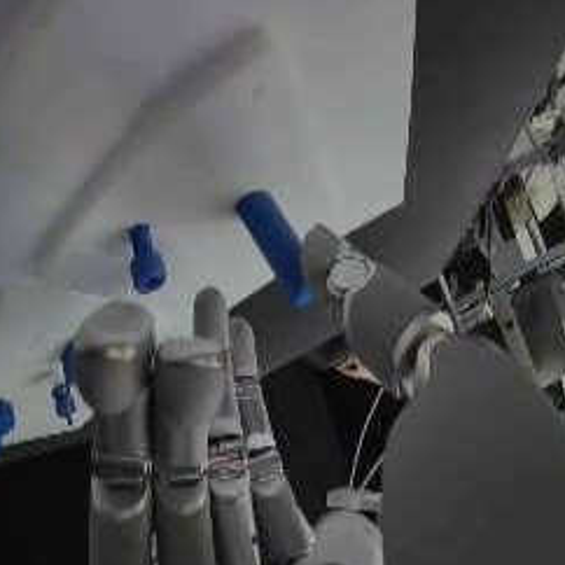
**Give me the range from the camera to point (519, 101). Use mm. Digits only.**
154

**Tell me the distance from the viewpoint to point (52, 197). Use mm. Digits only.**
92

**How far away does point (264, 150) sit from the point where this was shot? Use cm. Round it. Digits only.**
12

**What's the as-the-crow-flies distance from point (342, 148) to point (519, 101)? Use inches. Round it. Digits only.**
5

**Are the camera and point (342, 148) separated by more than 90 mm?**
yes

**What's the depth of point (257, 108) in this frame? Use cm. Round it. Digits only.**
10

